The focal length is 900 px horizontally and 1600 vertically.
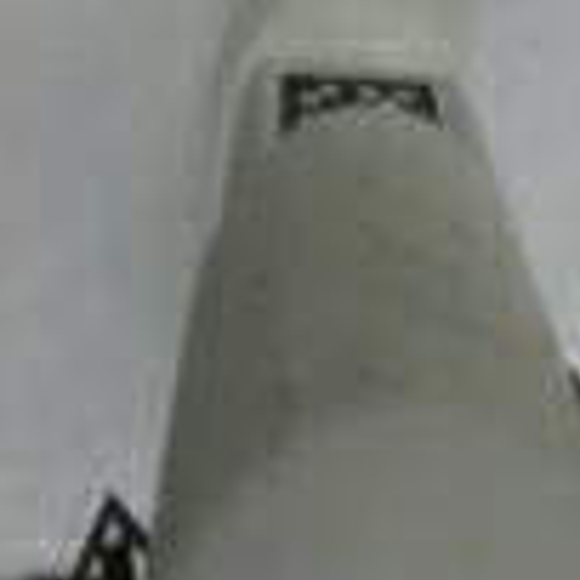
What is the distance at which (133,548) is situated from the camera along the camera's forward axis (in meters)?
0.171

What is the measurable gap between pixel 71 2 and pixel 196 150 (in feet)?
0.084

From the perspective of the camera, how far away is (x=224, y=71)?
0.157m

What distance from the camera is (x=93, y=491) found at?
0.168 metres

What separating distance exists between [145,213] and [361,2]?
44mm

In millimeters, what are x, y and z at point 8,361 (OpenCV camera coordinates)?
(-50, 7, 163)

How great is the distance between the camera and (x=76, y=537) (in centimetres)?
16.9

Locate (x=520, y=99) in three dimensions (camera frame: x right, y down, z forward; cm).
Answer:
(4.2, -2.0, 16.2)

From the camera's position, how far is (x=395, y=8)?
0.512 ft

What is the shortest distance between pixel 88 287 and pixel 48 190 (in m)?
0.012

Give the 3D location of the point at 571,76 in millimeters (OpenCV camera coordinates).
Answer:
(52, -22, 162)

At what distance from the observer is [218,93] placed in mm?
158

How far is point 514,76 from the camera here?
162 mm

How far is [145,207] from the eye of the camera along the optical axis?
16.0cm

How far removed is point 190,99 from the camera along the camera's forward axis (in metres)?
0.158

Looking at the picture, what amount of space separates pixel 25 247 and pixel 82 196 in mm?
11
